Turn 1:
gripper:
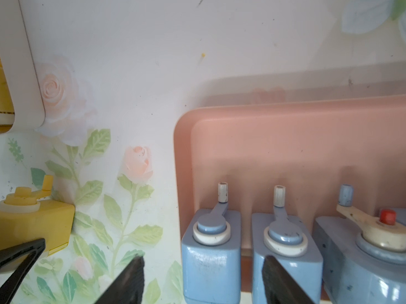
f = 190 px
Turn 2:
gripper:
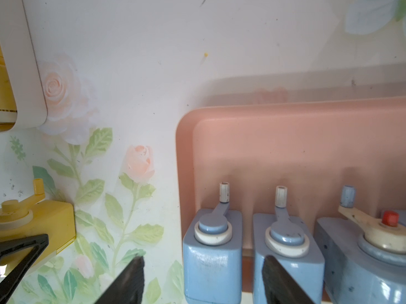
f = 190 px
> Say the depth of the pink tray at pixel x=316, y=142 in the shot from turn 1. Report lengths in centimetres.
19.9 cm
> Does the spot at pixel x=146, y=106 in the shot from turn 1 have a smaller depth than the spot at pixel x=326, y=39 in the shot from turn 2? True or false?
False
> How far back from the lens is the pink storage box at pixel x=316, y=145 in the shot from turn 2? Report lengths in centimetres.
19.9 cm
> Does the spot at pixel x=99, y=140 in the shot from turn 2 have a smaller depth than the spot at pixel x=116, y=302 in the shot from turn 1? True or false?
False
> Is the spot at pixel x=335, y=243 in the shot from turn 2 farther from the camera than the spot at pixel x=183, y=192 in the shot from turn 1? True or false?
False
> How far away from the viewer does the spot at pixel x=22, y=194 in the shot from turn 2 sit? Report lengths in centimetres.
29.3 cm
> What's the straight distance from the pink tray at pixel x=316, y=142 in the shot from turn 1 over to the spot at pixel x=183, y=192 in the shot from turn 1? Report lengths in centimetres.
15.3 cm
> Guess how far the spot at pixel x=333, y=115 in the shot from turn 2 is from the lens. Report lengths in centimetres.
19.3 cm
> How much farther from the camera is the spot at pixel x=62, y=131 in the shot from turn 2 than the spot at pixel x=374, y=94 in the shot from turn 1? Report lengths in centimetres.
7.7 cm
